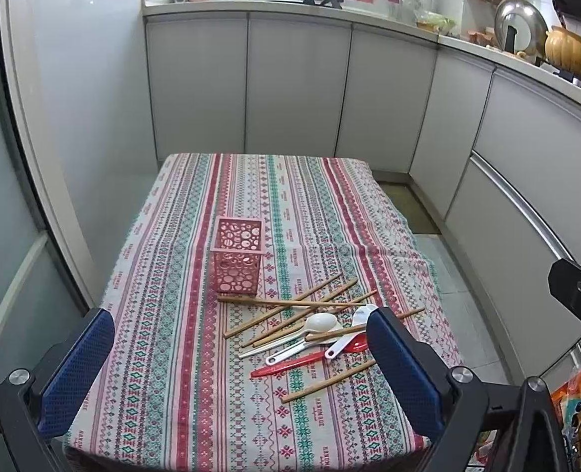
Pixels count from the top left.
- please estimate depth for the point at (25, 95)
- It's roughly 253 millimeters from the lens.
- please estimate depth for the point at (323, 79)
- It's roughly 1126 millimeters from the lens.
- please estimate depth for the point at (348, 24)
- It's roughly 981 millimeters from the lens.
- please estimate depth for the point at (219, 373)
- It's roughly 383 millimeters from the lens.
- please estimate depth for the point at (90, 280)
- It's roughly 495 millimeters from the lens.
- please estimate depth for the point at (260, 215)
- It's roughly 669 millimeters from the lens.
